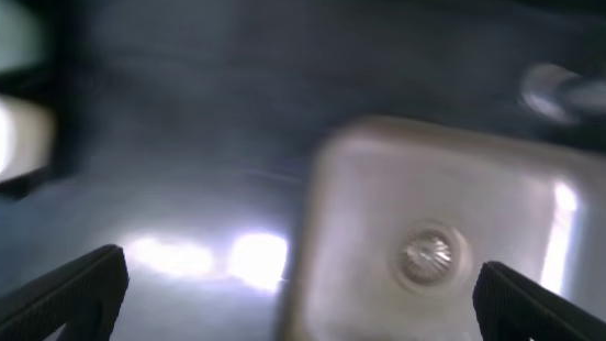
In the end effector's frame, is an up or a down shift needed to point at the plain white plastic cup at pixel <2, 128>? down
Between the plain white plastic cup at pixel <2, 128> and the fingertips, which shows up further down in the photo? the fingertips
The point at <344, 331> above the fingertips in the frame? no
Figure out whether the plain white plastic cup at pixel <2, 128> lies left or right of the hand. left
